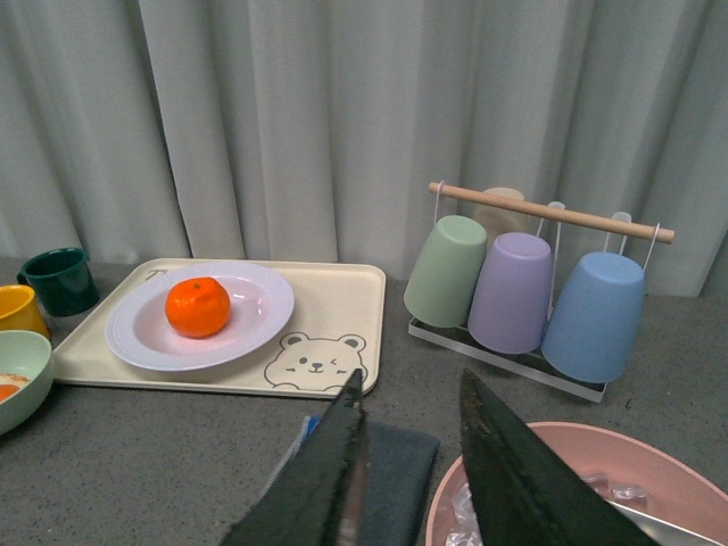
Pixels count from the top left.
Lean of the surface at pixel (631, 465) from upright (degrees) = 11
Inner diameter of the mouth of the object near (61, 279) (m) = 0.065
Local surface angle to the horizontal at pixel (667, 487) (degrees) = 73
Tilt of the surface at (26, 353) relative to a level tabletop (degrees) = 67
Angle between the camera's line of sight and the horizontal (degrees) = 30
